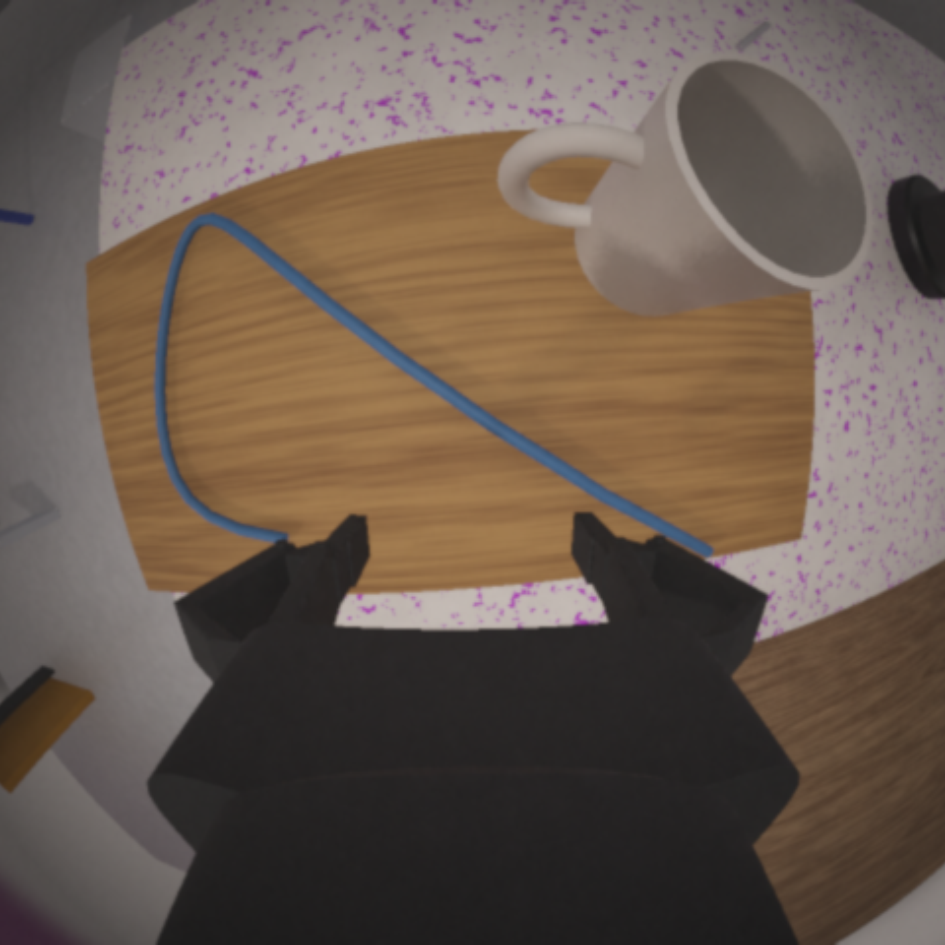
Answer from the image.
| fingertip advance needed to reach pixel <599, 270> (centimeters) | 1.2 |
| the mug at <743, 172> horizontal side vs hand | right |
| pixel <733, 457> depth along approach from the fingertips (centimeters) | 2.9 |
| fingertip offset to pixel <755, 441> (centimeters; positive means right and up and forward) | (15.0, 3.5, 2.9) |
